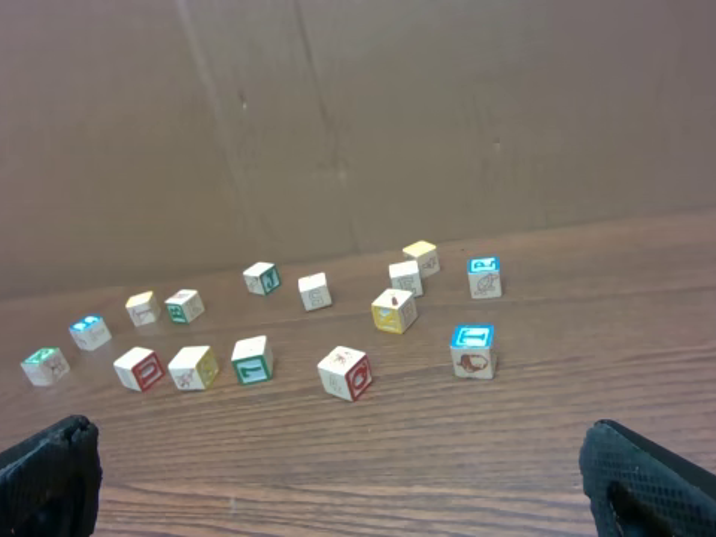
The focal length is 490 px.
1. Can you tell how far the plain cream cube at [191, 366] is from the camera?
44.4 centimeters
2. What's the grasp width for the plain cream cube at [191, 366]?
4.5 centimeters
